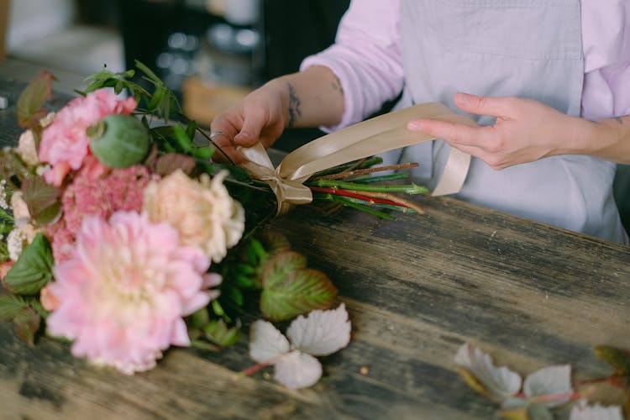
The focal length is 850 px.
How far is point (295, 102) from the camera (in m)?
1.054
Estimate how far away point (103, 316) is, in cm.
66.0
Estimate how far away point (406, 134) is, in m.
0.915
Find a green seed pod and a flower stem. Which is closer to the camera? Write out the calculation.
Green seed pod: at (119, 140), depth ≈ 68.6 cm
Flower stem: at (371, 187), depth ≈ 89.7 cm
Comparison: 68.6 < 89.7
Closer: green seed pod
